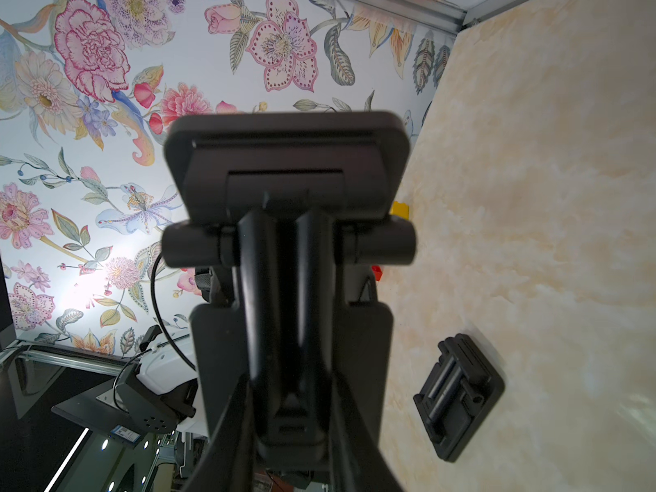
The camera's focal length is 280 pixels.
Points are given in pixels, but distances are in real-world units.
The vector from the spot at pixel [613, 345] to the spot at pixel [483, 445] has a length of 0.15 m.
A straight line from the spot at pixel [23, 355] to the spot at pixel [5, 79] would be 0.72 m long.
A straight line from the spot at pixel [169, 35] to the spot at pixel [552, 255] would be 0.69 m long.
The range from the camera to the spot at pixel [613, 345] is 0.21 m.
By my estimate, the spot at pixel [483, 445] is 0.29 m from the camera.
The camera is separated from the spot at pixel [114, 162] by 0.58 m.
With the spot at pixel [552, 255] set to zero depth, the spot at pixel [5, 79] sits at 0.22 m.
